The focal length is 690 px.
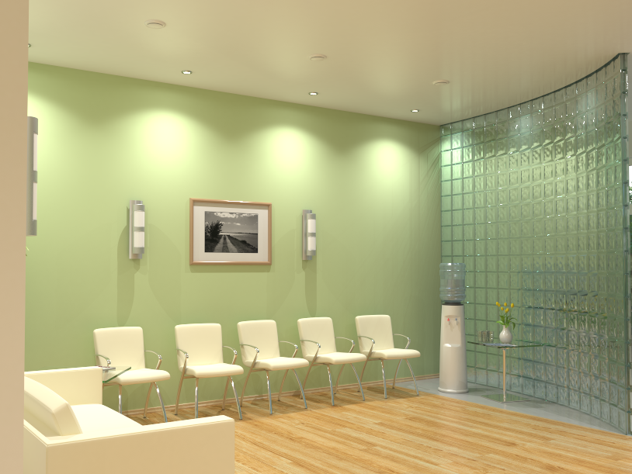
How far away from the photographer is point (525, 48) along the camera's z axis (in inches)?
238

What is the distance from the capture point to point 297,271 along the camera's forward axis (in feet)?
25.9

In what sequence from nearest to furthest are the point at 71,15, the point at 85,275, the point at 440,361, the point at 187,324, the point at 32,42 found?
the point at 71,15 < the point at 32,42 < the point at 85,275 < the point at 187,324 < the point at 440,361

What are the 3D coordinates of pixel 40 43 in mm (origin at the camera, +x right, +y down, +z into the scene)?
(-2330, -1637, 5765)

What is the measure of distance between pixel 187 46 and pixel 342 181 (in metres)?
2.98

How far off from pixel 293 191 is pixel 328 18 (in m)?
2.91

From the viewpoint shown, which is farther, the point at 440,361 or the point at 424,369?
the point at 424,369

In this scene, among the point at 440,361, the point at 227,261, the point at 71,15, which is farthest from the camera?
the point at 440,361

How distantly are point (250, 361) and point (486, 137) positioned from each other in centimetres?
405

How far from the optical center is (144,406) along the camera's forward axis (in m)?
6.78

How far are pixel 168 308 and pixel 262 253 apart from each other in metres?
1.26

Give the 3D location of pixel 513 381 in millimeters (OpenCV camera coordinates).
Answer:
(2302, 1685, 8107)

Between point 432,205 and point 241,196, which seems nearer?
point 241,196

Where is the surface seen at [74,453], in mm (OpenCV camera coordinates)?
(-1001, 897, 2804)

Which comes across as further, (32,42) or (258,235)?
(258,235)

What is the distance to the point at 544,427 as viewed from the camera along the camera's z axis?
20.8 feet

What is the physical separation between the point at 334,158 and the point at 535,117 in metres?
2.32

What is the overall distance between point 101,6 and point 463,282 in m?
5.05

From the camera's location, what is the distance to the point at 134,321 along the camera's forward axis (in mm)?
6754

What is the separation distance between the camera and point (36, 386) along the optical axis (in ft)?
10.7

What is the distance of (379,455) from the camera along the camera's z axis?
533cm

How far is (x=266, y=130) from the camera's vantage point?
25.3 ft

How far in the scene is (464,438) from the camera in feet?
19.3
